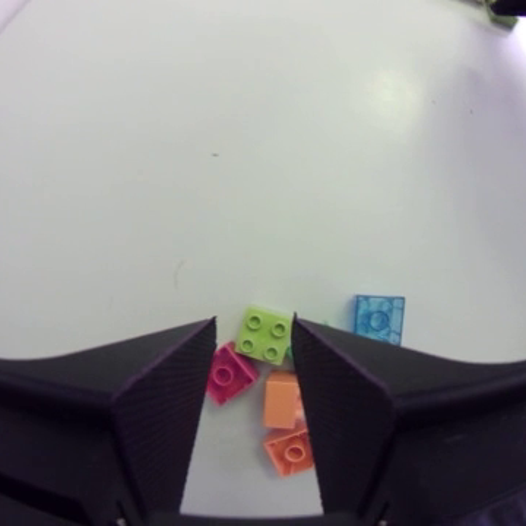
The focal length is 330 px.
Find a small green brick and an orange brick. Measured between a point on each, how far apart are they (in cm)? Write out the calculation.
Small green brick: pixel (263, 338), depth ≈ 20.1 cm
Orange brick: pixel (287, 443), depth ≈ 18.5 cm
Offset across the image ≈ 7.2 cm
Depth offset = 20.1 − 18.5 = 1.6 cm
Distance = √(offset across the image² + depth offset²) = √(7.2² + 1.6²) = 7.4 cm
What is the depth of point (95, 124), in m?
0.28
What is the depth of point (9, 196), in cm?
28.9
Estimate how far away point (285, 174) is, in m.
0.24
